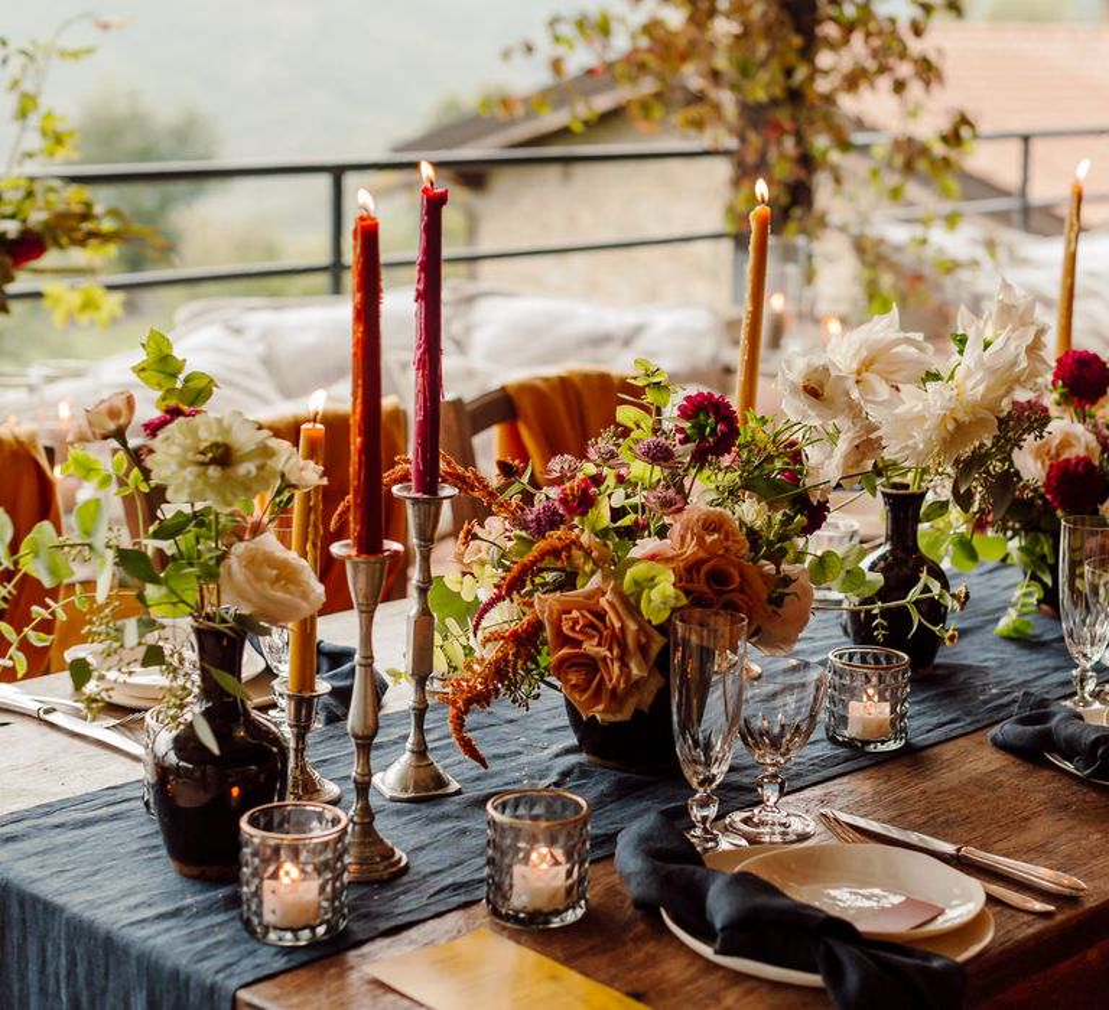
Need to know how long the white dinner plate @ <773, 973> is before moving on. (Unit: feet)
approximately 0.8 feet
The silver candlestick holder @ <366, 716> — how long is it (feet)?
approximately 0.8 feet
